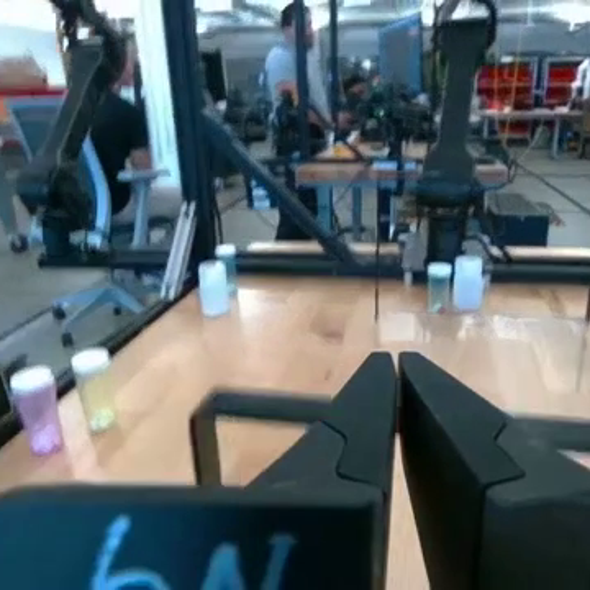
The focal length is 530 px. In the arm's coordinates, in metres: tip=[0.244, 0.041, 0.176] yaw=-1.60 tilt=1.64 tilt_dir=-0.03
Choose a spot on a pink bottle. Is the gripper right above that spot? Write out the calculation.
Pink bottle: pixel (33, 384)
Where the gripper would land: below the image
Error right in the image ~ -0.239 m
Error up in the image ~ 0.245 m
Image right, in the arm's axes = (cos(yaw), sin(yaw)) = (cos(-1.60), sin(-1.60)) = (-0.029, -1.000)
Image up, in the arm's axes = (-sin(yaw), cos(yaw)) = (1.000, -0.029)
Move = error right * image right + error up * image up = -0.239 * (-0.029, -1.000) + 0.245 * (1.000, -0.029) = (0.252, 0.232) m
Target = tip + move = (0.244, 0.041) + (0.252, 0.232) = (0.496, 0.273) m
Length of the move = sqrt(0.252**2 + 0.232**2) = 0.343 m
Lined up (within 0.02 m)? 0.343 >= 0.02, so no
